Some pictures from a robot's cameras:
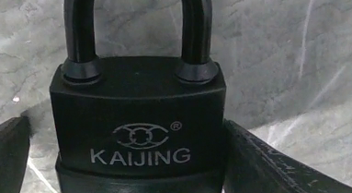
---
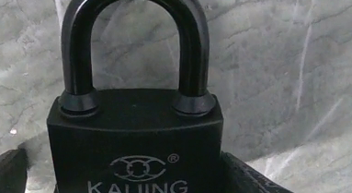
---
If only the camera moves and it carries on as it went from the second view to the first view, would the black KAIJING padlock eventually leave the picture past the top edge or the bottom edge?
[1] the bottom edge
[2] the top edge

[2]

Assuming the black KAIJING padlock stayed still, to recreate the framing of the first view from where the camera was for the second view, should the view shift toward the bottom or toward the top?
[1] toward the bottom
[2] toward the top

[1]

